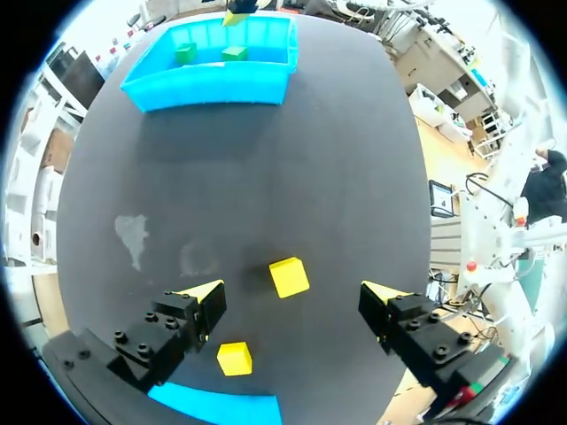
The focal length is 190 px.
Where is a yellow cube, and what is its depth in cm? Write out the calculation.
Location: (288, 272)
Edge pixels: (274, 282), (305, 271)
Span in the image = sqrt((305 - 274)^2 + (282 - 271)^2) = 33 px
Actual span: about 3.0 cm
Depth = focal length * actual span / span in the image = 190 * 3.0 / 33 = 17.3 cm
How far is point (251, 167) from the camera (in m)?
0.20
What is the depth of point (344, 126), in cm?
23.2
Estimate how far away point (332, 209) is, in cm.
21.3
